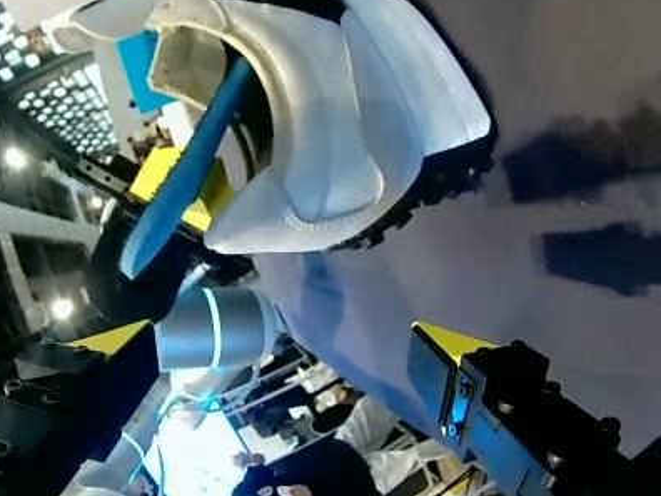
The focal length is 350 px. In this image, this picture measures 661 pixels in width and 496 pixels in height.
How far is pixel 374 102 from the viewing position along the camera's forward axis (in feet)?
0.396

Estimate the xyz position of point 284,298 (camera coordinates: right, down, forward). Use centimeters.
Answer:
(-10.2, 11.5, 78.9)

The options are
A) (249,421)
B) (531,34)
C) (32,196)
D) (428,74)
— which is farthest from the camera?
(32,196)

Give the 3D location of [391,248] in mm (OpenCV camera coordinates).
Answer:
(46, 1, 264)

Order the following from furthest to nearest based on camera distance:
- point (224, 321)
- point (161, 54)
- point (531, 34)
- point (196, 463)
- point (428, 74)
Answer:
point (196, 463) > point (224, 321) > point (161, 54) > point (428, 74) > point (531, 34)

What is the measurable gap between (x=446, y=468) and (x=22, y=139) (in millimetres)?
8525

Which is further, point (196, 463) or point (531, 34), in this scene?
point (196, 463)

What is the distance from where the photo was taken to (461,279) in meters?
0.203

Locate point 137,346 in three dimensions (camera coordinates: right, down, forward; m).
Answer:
(-0.057, 0.032, 0.093)

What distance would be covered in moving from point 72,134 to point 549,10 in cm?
800.8

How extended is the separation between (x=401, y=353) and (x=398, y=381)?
6.2 cm

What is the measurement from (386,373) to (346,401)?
11.897ft

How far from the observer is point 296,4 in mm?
112

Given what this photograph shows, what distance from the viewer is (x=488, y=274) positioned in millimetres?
180

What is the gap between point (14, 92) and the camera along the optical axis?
4138 millimetres

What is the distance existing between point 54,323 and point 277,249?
7053mm

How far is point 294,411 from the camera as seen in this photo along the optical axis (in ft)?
12.054

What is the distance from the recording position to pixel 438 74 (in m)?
0.127

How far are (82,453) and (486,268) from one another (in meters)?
0.189

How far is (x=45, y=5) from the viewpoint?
3127 millimetres

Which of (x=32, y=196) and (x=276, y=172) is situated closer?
(x=276, y=172)

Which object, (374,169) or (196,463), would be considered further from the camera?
(196,463)

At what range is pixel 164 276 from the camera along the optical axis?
220 millimetres
